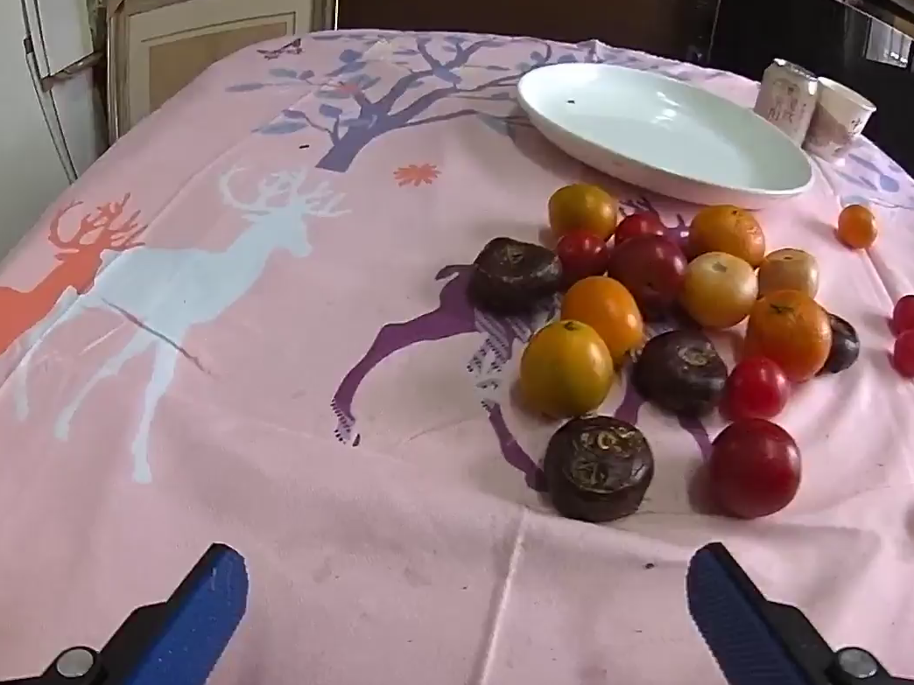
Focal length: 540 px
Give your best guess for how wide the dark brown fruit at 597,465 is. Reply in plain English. Maybe 0.040 m.
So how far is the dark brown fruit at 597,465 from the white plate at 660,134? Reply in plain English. About 0.379 m, straight-line.
